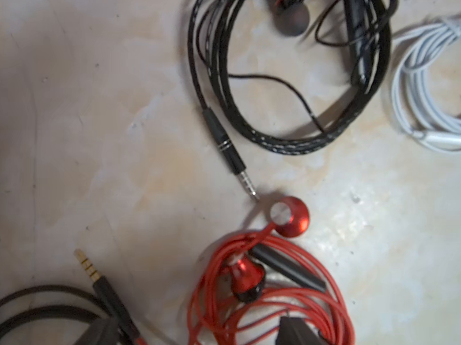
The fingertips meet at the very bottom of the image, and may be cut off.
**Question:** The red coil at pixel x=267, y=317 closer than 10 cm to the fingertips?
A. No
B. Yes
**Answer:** B.

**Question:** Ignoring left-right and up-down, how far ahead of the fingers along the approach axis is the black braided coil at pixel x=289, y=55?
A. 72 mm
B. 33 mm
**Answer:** A.

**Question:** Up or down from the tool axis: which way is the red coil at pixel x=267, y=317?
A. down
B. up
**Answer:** A.

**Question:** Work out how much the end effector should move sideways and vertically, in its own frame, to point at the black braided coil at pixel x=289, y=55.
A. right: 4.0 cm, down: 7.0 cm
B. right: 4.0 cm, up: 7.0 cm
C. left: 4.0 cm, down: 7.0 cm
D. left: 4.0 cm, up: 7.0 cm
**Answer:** B.

